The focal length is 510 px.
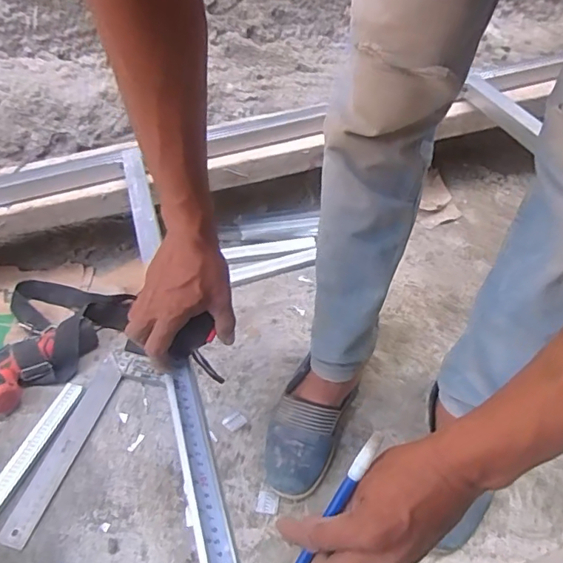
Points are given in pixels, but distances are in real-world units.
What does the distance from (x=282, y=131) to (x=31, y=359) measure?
1.800 feet

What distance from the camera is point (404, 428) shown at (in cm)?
74.9

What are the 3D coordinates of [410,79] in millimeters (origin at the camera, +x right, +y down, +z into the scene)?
(120, -187, 484)

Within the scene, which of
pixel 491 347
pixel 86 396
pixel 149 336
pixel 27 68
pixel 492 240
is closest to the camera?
pixel 149 336

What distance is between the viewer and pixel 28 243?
0.99m

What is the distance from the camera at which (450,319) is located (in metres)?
0.89

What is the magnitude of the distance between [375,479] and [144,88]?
0.31 metres

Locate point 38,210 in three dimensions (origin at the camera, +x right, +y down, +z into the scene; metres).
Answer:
(-0.385, -0.111, 0.827)

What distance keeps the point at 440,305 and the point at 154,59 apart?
0.69 m

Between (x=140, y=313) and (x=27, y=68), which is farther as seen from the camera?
(x=27, y=68)

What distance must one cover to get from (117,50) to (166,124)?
61 millimetres

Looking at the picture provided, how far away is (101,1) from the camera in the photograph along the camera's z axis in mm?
319

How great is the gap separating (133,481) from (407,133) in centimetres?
57.8

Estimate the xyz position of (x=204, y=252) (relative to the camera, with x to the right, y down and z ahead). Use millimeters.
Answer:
(-72, -26, 483)

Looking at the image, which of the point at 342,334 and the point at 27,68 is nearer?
the point at 342,334

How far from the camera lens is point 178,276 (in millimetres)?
485

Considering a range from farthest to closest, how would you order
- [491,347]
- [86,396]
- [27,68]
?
[27,68], [86,396], [491,347]

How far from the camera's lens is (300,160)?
900 millimetres

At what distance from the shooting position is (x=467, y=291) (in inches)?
36.82

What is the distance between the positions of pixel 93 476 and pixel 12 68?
2.174 feet

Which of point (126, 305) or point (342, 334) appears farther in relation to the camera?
point (126, 305)

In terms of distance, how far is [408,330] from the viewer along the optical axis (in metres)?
0.87

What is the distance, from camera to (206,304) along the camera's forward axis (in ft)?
1.62
